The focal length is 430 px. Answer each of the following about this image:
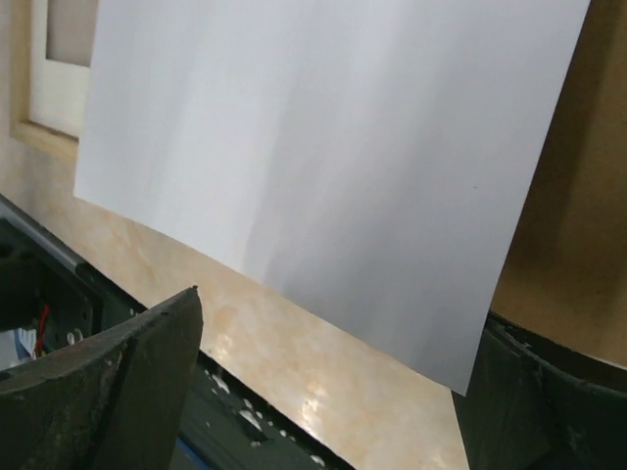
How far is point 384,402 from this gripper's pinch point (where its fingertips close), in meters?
0.075

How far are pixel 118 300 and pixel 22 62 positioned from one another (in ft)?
0.716

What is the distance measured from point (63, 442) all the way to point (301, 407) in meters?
0.163

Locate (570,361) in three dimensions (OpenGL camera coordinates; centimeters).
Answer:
(5.2, -2.6, -8.2)

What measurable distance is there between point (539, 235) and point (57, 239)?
373 millimetres

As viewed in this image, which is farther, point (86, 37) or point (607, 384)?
point (86, 37)

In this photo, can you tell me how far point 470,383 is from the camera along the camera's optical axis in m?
0.114

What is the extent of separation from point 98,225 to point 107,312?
6.6cm

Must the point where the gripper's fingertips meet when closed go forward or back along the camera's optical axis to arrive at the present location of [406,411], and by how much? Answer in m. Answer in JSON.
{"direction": "forward", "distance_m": 0.035}

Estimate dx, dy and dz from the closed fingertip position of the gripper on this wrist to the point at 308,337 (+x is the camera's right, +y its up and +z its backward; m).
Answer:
(-0.005, -0.030, -0.064)

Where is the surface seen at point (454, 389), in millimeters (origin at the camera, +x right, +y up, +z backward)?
(43, -47, -127)

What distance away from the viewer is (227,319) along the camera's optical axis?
248mm

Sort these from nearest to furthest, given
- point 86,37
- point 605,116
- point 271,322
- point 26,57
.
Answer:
point 605,116 → point 271,322 → point 86,37 → point 26,57

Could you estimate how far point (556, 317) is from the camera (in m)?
0.143

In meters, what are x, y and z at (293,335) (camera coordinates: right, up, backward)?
(-0.010, -0.052, -0.219)

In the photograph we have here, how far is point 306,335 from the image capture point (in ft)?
0.703

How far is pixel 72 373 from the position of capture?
0.254ft

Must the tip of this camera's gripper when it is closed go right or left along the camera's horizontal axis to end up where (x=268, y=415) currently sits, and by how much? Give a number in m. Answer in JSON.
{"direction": "left", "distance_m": 0.027}

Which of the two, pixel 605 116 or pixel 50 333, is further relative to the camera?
pixel 50 333

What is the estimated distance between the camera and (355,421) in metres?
0.201

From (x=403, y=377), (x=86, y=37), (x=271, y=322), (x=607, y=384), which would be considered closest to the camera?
(x=607, y=384)

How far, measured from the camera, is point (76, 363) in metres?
0.084

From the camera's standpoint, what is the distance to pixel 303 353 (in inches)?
8.53

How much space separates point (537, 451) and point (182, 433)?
259 millimetres

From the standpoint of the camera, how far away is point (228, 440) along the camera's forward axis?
0.839ft

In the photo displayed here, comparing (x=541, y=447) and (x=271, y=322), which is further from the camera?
(x=271, y=322)

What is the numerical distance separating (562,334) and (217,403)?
0.199 metres
